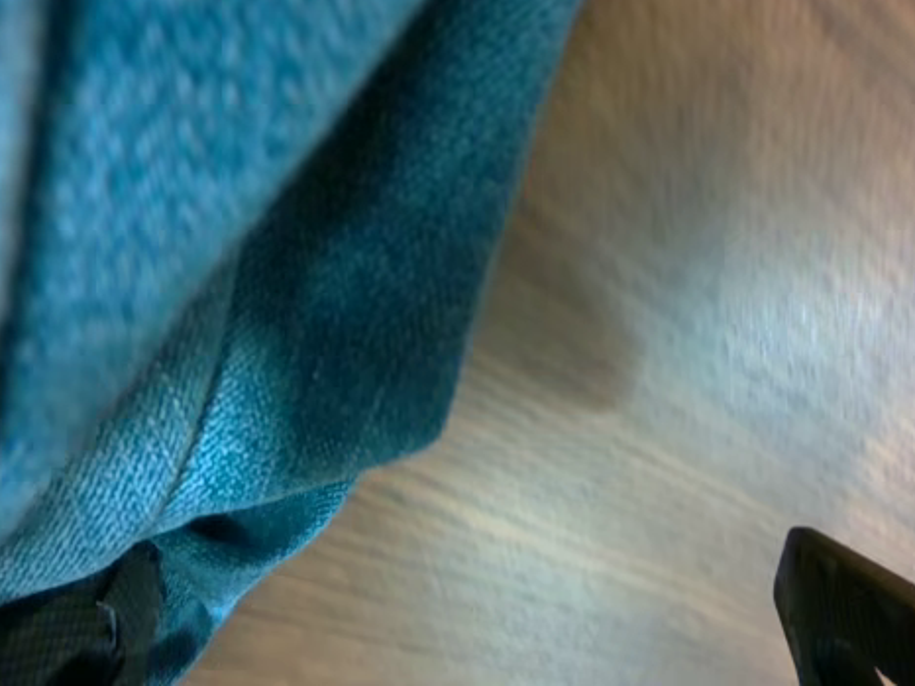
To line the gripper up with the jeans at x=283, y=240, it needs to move 23 mm to the left.
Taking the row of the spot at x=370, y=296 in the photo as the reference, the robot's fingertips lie below it.
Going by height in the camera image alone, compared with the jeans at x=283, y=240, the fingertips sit lower.
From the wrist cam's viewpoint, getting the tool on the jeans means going up.
